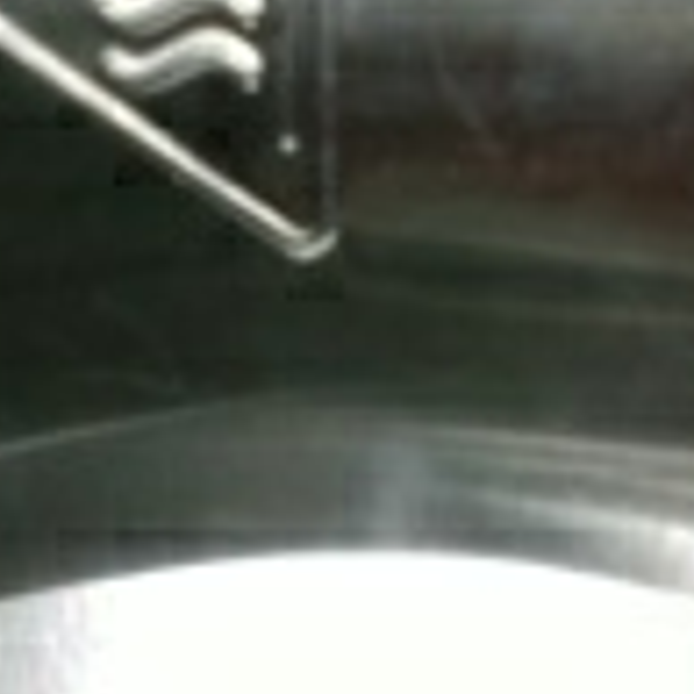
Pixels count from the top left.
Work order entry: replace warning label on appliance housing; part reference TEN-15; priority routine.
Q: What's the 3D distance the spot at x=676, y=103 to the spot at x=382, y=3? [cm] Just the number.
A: 2.1
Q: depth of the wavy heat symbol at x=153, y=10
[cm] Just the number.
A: 5.7
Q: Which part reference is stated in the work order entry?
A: The stated part reference is TEN-15.
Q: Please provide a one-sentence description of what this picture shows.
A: The picture is a blurry close-up of a dark, shiny, metallic-looking surface with part of a pale-outlined marking at the upper left and a bright white area with a curved upper edge at the bottom.
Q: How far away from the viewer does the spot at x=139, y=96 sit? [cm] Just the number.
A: 5.9
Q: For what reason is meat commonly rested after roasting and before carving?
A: Resting helps the meat retain its juices when it is carved.
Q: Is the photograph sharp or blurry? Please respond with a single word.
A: Blurry
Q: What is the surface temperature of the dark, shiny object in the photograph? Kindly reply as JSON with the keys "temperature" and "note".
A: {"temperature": null, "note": "The surface temperature cannot be determined from the photograph."}
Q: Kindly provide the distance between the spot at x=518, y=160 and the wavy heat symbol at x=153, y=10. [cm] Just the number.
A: 3.2
